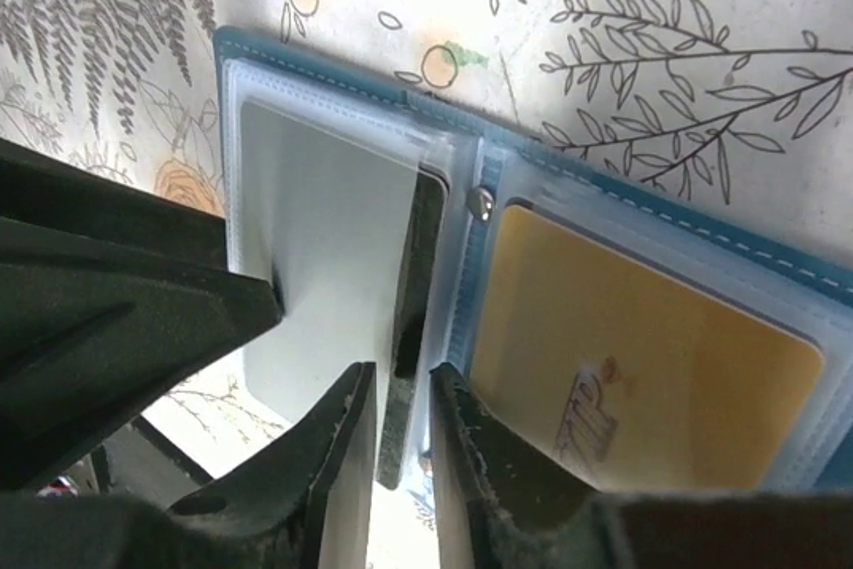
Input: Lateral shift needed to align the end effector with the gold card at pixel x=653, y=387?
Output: 0.043 meters to the right
